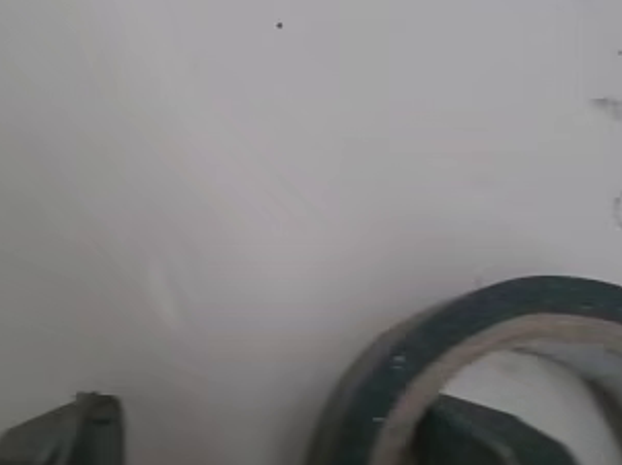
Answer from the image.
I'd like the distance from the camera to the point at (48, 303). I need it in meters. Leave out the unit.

0.100

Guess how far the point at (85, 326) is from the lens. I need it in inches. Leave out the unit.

4.0

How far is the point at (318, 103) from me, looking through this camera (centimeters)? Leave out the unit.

11.3

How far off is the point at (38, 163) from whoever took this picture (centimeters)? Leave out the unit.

10.4

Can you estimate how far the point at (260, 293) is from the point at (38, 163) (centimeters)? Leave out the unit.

3.3

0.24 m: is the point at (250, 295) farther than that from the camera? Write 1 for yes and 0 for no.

0

